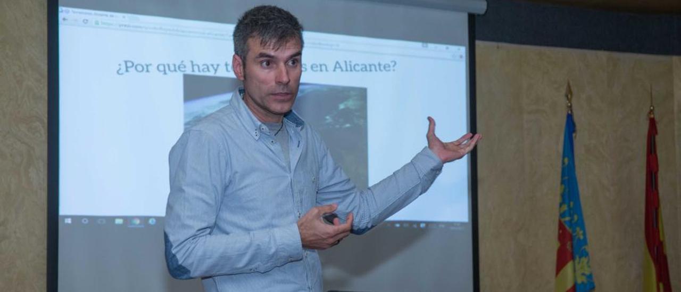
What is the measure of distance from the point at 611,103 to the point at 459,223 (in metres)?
1.56

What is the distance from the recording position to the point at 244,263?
5.67 feet

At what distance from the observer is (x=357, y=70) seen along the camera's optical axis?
4102 mm

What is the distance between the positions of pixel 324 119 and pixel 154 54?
934mm

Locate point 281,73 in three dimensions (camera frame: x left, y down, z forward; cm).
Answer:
(15, -18, 188)

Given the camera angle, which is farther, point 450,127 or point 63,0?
point 450,127

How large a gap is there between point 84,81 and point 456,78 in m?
2.05

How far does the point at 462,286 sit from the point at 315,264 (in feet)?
8.56

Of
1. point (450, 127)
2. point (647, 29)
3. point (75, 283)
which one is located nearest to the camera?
point (75, 283)

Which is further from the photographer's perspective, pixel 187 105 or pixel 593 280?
pixel 593 280

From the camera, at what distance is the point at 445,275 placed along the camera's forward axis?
4359mm

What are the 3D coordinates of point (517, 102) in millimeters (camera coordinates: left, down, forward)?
(-1135, -281, 4863)

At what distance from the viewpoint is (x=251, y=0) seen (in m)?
3.93

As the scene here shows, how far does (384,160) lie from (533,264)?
1.41 m

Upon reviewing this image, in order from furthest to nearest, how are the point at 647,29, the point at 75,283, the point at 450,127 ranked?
the point at 647,29 → the point at 450,127 → the point at 75,283

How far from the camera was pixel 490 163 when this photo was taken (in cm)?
475

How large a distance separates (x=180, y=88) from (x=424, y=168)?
1.92 m

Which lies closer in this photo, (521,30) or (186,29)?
(186,29)

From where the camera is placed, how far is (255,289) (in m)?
1.83

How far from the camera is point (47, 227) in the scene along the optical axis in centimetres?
354

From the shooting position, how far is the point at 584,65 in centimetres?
508

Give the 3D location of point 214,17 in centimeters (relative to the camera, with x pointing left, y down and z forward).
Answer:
(63, -65, 382)

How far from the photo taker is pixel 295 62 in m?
1.92
